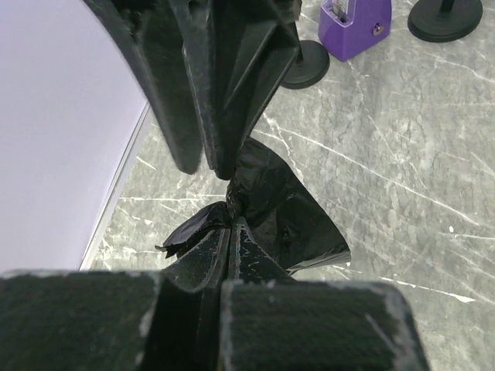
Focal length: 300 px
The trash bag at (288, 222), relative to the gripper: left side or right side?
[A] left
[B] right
B
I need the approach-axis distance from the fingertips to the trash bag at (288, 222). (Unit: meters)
0.013 m
